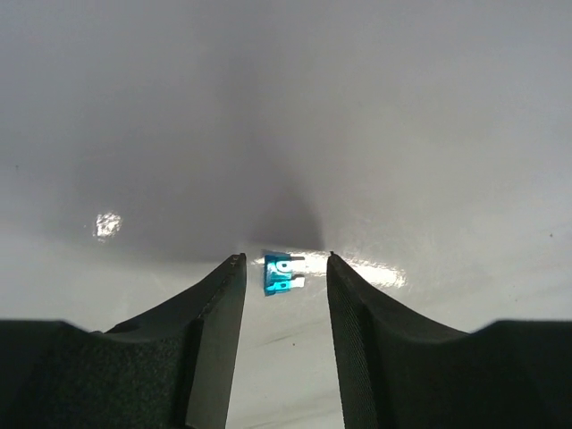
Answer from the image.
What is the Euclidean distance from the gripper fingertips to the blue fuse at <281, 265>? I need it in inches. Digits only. 0.4
